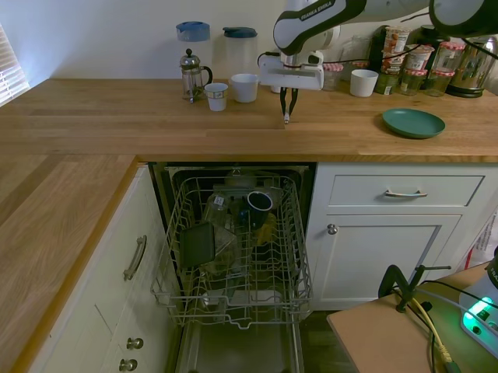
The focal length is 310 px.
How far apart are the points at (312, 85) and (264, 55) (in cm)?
16.7
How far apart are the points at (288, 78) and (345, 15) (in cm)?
32.6
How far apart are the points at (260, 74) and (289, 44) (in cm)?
21.7
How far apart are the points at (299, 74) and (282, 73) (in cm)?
5.1
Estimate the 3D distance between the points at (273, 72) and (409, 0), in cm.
43.2
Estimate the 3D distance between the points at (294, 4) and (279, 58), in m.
0.146
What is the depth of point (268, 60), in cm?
91.5
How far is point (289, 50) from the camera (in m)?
0.748
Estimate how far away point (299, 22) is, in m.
0.696
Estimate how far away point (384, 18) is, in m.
0.614
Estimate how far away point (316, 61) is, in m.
0.878
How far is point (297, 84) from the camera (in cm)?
94.1
